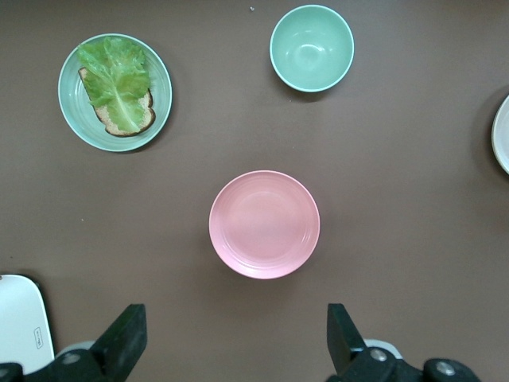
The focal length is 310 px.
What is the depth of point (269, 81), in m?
0.546
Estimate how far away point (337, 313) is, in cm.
13.6
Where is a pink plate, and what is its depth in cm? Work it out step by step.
Location: (264, 223)
Edges: (209, 224), (319, 224)
Size in the image = 319 − 209 = 110 px
Physical size ≈ 19.6 cm
Distance from the camera = focal length × physical size / size in the image = 310 × 19.6 / 110 = 55.2 cm
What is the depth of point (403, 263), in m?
0.574
